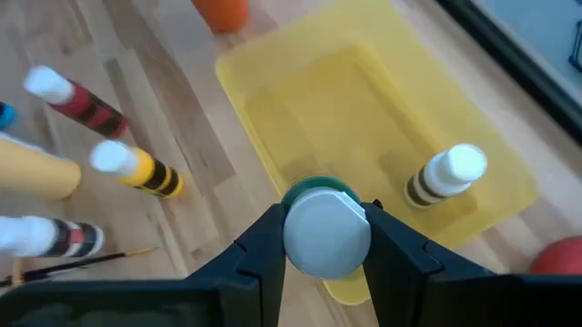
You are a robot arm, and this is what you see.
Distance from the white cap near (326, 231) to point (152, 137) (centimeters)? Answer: Around 31.6 centimeters.
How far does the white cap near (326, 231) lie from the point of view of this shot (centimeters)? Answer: Somewhere near 8.9 centimeters.
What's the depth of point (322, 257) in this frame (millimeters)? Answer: That's 88 millimeters.
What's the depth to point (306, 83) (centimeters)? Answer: Maybe 34.9 centimeters.
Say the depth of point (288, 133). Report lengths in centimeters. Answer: Somewhere near 33.1 centimeters.
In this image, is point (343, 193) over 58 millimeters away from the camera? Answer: Yes.
